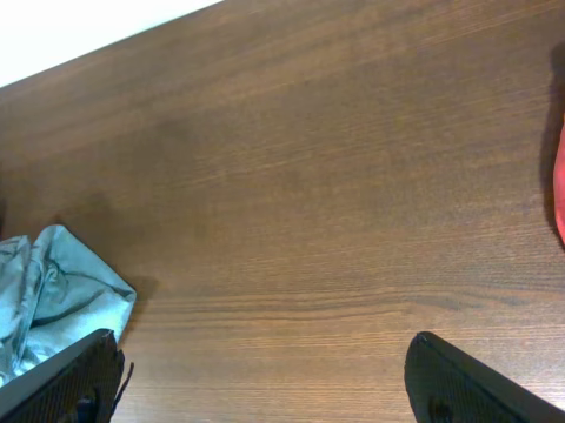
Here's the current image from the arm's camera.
Input: what is distance of the surface at (464, 147) to the camera
Round it. Say it as you would aloud.
Output: Thirty-nine centimetres
Input: Checking: how far is the surface at (459, 33) from my camera right now? Round it. Say it as you would aloud.
Output: Forty-one centimetres
Input: Can you tell how far the surface at (161, 363) is from the camera? Round it. Say it as you would aloud.
Output: Forty-six centimetres
Input: Is the surface at (370, 308) in excess of 30 centimetres from the lens? (Y/N)
Output: Y
Input: Does the surface at (52, 324) appear closer to the camera than the surface at (506, 54) in this picture? (Y/N)
Output: N
Input: Tell me the distance between the surface at (52, 324) and the surface at (506, 54). Round it. Say it as you would aloud.
Output: Fifty-nine centimetres
Input: Using depth, how far is the surface at (459, 33) from the surface at (174, 368)? Round it. Say it as you would aloud.
Output: Forty-nine centimetres
Input: Tell me if the surface at (174, 368) is beyond 30 centimetres from the camera. (Y/N)
Output: Y
